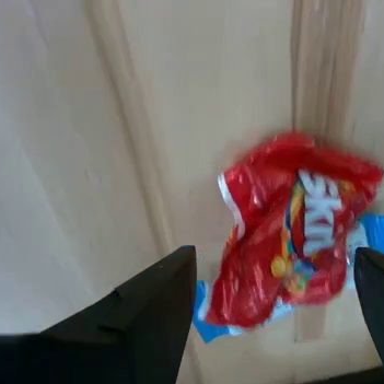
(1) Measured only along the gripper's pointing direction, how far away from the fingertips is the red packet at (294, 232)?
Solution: 0.3 in
